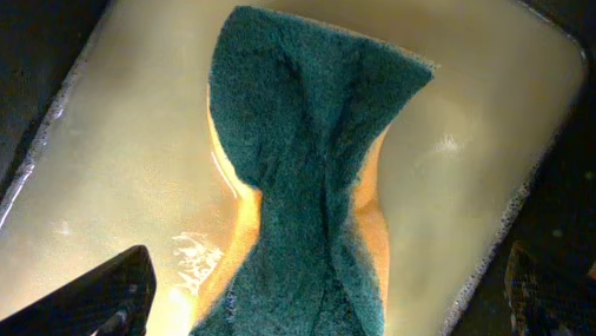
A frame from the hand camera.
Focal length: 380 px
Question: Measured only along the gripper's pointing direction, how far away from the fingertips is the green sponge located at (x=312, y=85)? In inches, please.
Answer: Moving straight along its axis, the tool tip reaches the level of the green sponge located at (x=312, y=85) after 1.4 in.

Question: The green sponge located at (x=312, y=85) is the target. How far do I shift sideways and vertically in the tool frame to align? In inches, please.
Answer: To center the green sponge located at (x=312, y=85) on the tool axis, the gripper moves 0.2 in to the left and 1.4 in up.

